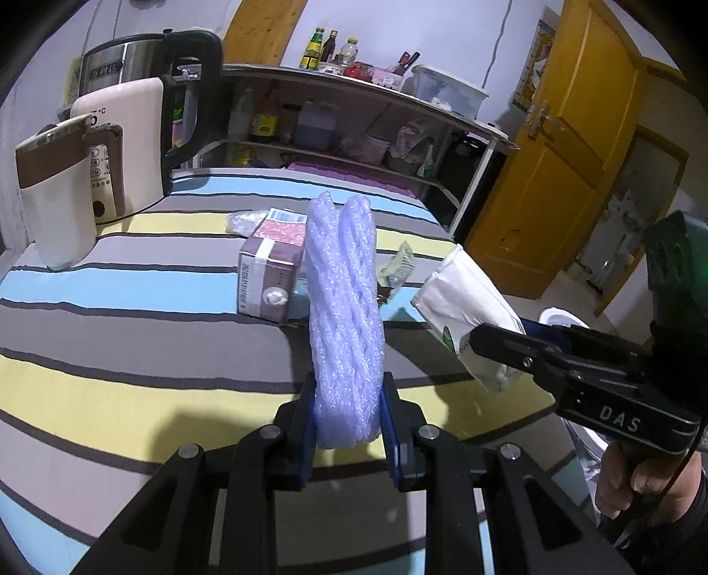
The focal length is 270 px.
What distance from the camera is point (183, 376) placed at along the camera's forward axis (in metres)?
0.13

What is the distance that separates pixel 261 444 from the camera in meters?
0.07

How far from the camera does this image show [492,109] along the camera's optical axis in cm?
98.0

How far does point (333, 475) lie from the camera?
0.12m

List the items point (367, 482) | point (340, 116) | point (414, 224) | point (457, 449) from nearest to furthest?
point (457, 449) → point (367, 482) → point (414, 224) → point (340, 116)

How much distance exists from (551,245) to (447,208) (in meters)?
0.68

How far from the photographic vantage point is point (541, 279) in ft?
4.44

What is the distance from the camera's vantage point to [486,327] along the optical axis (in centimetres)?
13.7

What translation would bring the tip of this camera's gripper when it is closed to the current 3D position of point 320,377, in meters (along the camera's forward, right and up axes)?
(-0.033, -0.011, 0.009)

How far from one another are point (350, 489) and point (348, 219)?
134 millimetres

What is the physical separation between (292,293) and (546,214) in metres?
1.38

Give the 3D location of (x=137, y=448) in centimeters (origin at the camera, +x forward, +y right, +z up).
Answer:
(9.5, -11.2, -7.3)

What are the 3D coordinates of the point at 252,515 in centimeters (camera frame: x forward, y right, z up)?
(4.4, -2.2, -4.5)

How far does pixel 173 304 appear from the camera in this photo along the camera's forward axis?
16.6cm

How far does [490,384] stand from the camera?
15.5 cm

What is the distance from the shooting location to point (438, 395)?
177 millimetres

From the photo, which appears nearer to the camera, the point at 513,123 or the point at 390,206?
the point at 390,206

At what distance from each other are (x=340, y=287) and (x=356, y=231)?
0.03 meters

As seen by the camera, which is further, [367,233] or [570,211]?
[570,211]

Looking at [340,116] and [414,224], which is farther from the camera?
[340,116]

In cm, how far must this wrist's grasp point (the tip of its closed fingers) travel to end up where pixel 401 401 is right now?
4.0

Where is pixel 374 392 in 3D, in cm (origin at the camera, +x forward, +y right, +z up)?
(10.1, 0.9, -3.2)

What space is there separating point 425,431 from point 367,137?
1195mm

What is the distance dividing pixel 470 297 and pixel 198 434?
0.17m

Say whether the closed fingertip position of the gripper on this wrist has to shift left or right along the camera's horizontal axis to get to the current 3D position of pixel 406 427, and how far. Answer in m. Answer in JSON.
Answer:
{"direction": "right", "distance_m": 0.018}

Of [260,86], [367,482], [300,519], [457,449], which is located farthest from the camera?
[260,86]

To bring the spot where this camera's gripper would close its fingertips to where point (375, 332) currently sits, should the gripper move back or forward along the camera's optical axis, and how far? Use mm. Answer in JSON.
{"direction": "back", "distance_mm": 22}
